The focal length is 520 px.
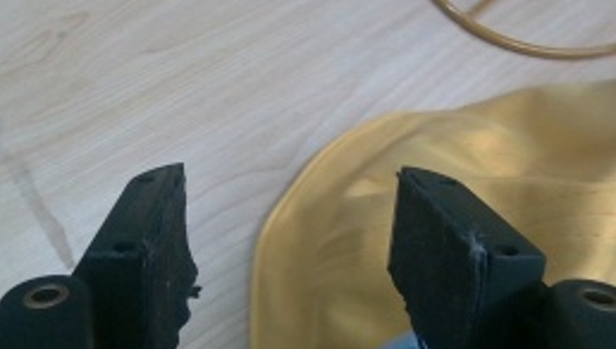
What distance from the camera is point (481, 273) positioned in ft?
0.251

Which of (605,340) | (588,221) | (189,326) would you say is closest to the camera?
(605,340)

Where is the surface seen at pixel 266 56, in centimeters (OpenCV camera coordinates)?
(-2.6, -6.9, 30.6)

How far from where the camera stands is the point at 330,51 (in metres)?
0.309

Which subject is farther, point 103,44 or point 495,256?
point 103,44

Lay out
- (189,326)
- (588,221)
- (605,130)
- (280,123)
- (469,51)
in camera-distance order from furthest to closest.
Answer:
1. (469,51)
2. (280,123)
3. (189,326)
4. (605,130)
5. (588,221)

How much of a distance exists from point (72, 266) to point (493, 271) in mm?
228

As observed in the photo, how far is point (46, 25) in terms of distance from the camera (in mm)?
311

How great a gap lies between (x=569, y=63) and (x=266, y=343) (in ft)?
0.747

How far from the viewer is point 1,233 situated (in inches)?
10.01

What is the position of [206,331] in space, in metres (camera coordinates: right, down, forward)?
(-0.048, 0.074, 0.240)

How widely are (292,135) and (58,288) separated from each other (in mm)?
222

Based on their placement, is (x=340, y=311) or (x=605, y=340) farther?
(x=340, y=311)

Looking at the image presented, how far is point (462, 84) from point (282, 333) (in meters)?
0.170

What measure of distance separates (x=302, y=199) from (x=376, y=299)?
10.1 cm

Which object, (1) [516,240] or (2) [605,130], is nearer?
(1) [516,240]

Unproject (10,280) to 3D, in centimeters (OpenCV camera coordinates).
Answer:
(-15.1, 5.4, 24.4)

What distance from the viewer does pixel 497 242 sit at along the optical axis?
80 mm

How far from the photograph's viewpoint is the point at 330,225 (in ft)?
0.649

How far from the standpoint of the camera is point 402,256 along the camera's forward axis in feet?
0.349

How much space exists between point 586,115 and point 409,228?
0.109m

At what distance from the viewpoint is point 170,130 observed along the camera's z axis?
28.3cm

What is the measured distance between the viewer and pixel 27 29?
1.012 ft
